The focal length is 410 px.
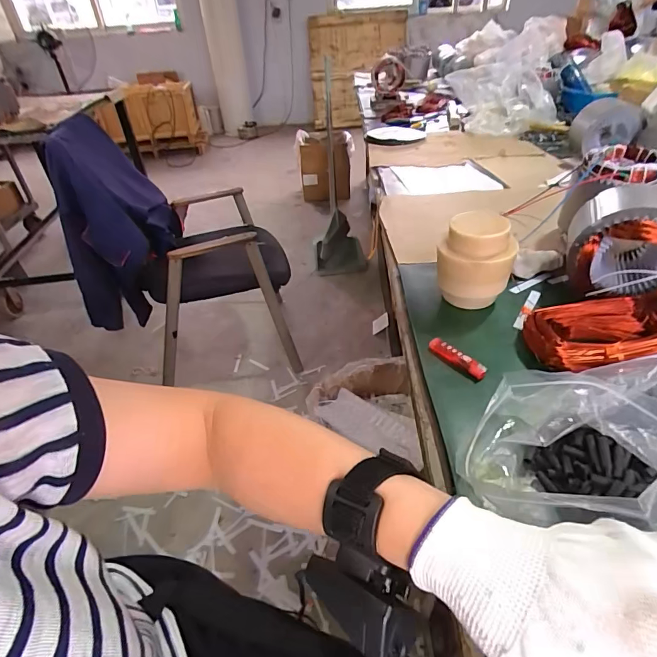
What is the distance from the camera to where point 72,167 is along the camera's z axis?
1.149 meters

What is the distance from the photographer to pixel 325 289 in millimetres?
2214

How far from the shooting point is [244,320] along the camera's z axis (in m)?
2.280

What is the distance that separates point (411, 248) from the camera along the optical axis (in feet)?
2.811

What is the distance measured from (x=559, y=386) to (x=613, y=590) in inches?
12.77

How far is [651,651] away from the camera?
0.139 metres

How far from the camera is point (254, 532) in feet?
3.900

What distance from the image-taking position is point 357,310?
205.2 centimetres

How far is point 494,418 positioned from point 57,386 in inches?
16.65

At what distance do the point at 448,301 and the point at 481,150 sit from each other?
3.157 ft

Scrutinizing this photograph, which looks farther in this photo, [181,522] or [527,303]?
[181,522]

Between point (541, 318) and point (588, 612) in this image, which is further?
point (541, 318)

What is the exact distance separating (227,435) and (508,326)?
19.23 inches

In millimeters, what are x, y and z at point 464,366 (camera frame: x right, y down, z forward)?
(180, 50, 539)

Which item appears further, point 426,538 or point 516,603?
point 426,538

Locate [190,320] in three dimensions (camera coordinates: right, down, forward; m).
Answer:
(-0.755, -0.047, 2.238)

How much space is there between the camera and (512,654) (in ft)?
0.525

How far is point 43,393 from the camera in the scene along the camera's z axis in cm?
21.8

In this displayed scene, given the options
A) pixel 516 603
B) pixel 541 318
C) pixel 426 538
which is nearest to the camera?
pixel 516 603

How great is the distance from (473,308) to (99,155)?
1.373 meters

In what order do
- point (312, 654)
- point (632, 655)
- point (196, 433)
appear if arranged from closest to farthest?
point (632, 655)
point (196, 433)
point (312, 654)

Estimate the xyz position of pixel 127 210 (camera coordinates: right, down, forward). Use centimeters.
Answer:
(-61.7, -36.2, 125.2)

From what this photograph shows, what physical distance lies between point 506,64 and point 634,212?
1758 millimetres
